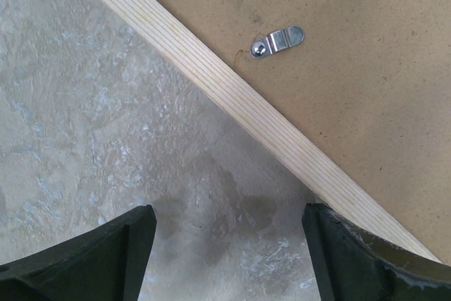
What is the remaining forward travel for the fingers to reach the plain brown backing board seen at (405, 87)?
1.4 inches
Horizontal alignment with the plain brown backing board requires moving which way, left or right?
Right
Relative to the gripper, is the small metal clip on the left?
No
